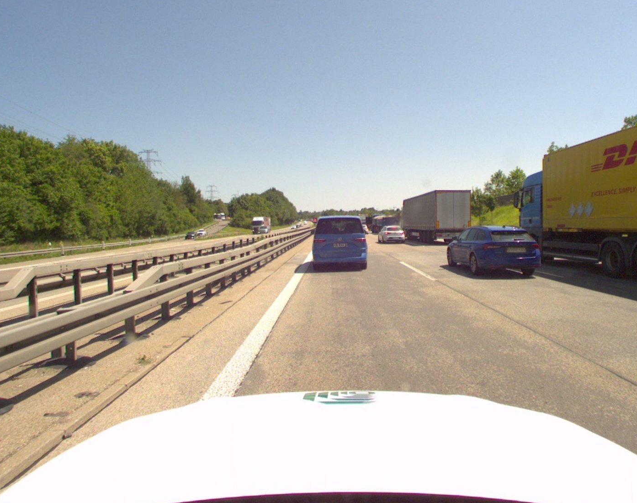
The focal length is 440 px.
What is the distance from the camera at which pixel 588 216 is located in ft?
42.6

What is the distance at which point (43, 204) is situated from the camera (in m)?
48.0

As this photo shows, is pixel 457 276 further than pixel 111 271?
Yes

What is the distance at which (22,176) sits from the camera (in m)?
44.0

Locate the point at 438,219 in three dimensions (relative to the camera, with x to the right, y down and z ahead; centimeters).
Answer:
(868, -230, 3125)

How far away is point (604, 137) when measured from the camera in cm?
1206

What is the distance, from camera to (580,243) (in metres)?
13.6

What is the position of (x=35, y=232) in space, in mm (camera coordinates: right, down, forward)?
(-28537, -1988, 45924)

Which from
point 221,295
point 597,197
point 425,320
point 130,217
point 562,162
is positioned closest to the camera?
point 425,320

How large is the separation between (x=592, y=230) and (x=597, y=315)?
938 cm

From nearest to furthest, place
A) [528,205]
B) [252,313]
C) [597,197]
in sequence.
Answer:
[252,313], [597,197], [528,205]

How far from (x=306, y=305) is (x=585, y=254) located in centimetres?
970

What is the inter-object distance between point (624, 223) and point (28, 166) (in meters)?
52.0

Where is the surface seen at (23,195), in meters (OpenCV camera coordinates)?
(-28.39, -5.43, 43.60)

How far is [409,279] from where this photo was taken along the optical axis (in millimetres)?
12251

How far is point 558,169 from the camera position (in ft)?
48.0

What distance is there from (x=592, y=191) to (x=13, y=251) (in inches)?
1782

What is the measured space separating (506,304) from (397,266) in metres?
7.81

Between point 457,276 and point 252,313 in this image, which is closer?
point 252,313

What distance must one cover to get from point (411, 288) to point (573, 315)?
156 inches

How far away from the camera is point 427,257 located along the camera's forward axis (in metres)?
19.4

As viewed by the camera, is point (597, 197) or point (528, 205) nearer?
point (597, 197)

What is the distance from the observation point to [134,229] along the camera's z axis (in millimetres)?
77798
